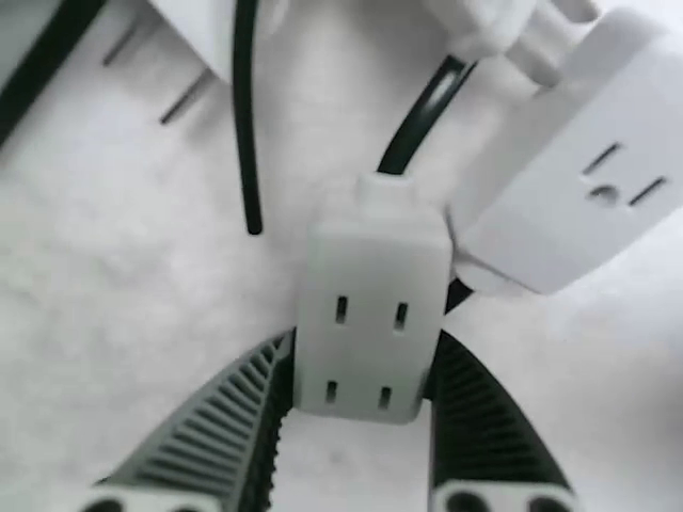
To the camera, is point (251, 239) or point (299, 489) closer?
point (251, 239)

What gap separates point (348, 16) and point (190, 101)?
0.035m

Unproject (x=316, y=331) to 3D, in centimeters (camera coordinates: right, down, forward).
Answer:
(-0.5, 1.5, 9.8)

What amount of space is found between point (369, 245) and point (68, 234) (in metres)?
0.071

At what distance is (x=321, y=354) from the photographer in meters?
0.101

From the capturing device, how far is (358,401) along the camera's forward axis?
0.354 feet

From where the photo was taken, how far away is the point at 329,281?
0.092 metres

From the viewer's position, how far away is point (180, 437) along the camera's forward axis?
8.5 centimetres

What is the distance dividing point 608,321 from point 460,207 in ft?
0.212

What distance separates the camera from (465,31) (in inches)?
3.04

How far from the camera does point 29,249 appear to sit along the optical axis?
0.112 meters

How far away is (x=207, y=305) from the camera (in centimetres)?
12.2

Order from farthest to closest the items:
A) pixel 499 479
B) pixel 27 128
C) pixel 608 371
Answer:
1. pixel 608 371
2. pixel 27 128
3. pixel 499 479

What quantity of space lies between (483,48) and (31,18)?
0.265 ft

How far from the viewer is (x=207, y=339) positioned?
5.03 inches

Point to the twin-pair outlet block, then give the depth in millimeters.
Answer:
[368,288], 93 millimeters

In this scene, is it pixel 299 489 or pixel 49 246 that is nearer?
pixel 49 246

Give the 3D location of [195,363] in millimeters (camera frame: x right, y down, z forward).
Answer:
(-40, 29, 132)
